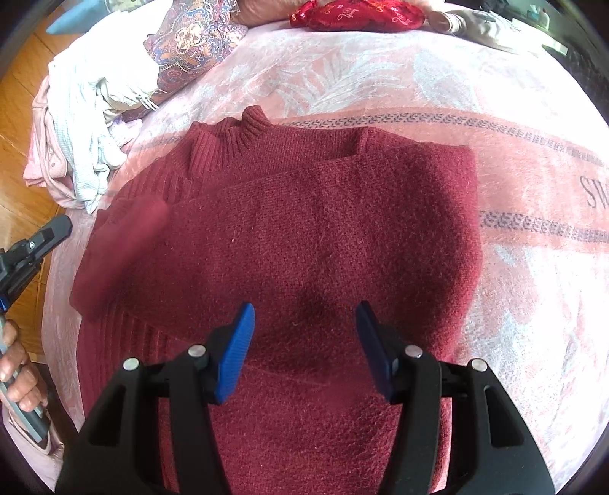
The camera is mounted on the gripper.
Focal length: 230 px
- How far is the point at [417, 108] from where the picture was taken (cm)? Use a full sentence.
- The point at [417, 108] lies at roughly 18.4 cm from the camera.
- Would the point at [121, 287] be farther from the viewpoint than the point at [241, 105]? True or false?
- false
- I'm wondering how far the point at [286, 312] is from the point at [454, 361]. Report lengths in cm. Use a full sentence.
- distance from the point at [454, 361] to the point at [286, 312] is roughly 11.8 cm
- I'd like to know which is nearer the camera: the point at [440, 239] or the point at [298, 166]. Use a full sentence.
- Weighing the point at [440, 239] against the point at [298, 166] for camera distance, the nearer is the point at [440, 239].
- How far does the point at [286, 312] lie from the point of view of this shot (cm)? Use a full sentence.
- The distance between the lens and the point at [286, 312] is 15.1 cm.
